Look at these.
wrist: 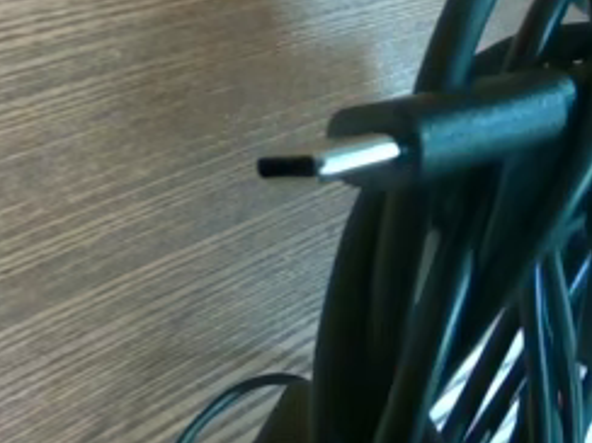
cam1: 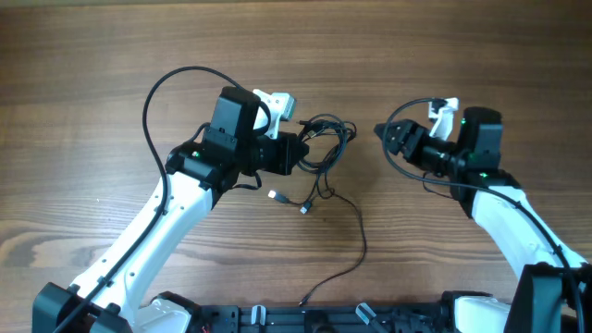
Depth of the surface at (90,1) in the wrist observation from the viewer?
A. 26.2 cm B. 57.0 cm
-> A. 26.2 cm
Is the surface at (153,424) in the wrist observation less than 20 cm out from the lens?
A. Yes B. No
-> B. No
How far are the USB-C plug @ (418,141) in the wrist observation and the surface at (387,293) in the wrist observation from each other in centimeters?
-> 1.7 cm
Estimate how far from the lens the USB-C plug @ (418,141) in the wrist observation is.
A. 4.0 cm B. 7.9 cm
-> B. 7.9 cm
